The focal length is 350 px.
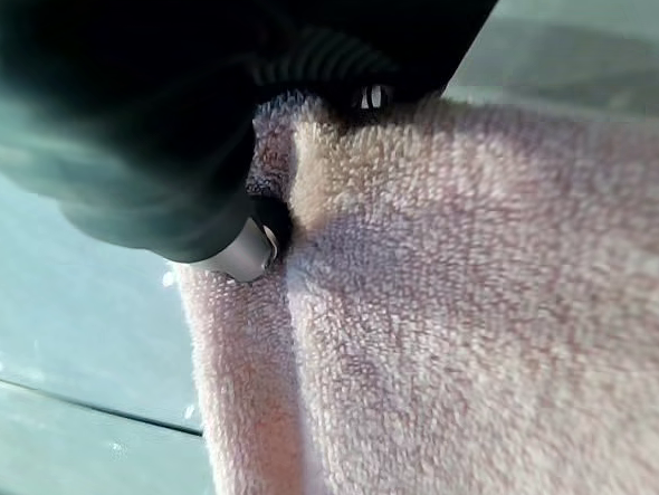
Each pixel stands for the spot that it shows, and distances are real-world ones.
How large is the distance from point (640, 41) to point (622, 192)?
9.3 centimetres

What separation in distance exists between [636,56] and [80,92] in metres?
0.206

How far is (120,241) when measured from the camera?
7.2 cm

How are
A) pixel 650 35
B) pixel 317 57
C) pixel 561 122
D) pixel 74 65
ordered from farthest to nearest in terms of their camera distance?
pixel 650 35 > pixel 561 122 > pixel 317 57 > pixel 74 65

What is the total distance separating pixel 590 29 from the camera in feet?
0.523

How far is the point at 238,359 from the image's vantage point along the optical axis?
0.320 ft

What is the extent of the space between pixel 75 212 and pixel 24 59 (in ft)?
0.104

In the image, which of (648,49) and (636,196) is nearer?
(636,196)

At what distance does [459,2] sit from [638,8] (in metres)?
0.148

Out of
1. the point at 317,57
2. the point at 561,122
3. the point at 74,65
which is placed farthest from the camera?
the point at 561,122

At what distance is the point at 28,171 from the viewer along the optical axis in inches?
2.02

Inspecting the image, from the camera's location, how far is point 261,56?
0.066 metres

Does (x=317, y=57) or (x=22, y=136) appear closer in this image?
(x=22, y=136)

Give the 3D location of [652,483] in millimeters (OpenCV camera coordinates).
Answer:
(101, 74, 111)

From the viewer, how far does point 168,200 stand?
6.1 cm

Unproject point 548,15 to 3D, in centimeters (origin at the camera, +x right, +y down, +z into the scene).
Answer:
(9.2, -9.8, 16.0)

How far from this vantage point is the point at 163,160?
0.174ft

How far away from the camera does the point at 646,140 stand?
4.32 inches

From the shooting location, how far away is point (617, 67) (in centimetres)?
15.9

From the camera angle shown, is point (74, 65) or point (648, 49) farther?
point (648, 49)

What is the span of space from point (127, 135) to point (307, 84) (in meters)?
0.049

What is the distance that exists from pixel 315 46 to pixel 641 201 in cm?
10.7

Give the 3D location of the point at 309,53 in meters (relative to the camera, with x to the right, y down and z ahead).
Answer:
(-0.004, -0.039, 0.073)
